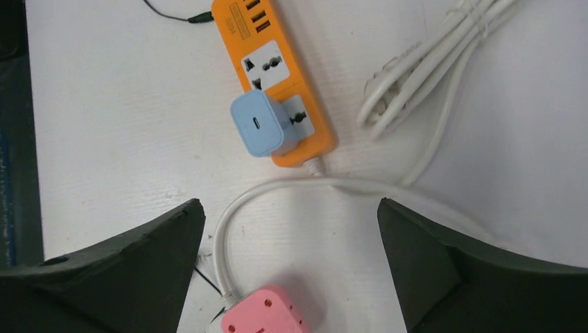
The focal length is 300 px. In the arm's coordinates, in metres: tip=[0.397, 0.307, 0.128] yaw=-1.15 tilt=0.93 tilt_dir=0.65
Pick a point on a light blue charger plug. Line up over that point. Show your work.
Light blue charger plug: pixel (260, 114)
Where the gripper would land: (331, 191)
Offset right in the image ≈ -0.032 m
Offset up in the image ≈ 0.053 m
Image right, in the arm's axes = (cos(yaw), sin(yaw)) = (cos(-1.15), sin(-1.15)) = (0.408, -0.913)
Image up, in the arm's axes = (-sin(yaw), cos(yaw)) = (0.913, 0.408)
Move = offset right · image right + offset up · image up = -0.032 · (0.408, -0.913) + 0.053 · (0.913, 0.408) = (0.035, 0.051) m
New position = tip + move = (0.397, 0.307) + (0.035, 0.051) = (0.432, 0.358) m
Distance to move = √(0.035² + 0.051²) = 0.062 m
Already lined up (within 0.02 m)? 0.062 ≥ 0.02, so no
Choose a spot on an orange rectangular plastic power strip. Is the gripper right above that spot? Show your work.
Orange rectangular plastic power strip: pixel (260, 46)
Where the gripper would land: (331, 191)
Offset right in the image ≈ -0.051 m
Offset up in the image ≈ 0.117 m
Image right, in the arm's axes = (cos(yaw), sin(yaw)) = (cos(-1.15), sin(-1.15)) = (0.408, -0.913)
Image up, in the arm's axes = (-sin(yaw), cos(yaw)) = (0.913, 0.408)
Move = offset right · image right + offset up · image up = -0.051 · (0.408, -0.913) + 0.117 · (0.913, 0.408) = (0.086, 0.094) m
New position = tip + move = (0.397, 0.307) + (0.086, 0.094) = (0.483, 0.401) m
Distance to move = √(0.086² + 0.094²) = 0.127 m
Lined up (within 0.02 m)? 0.127 ≥ 0.02, so no
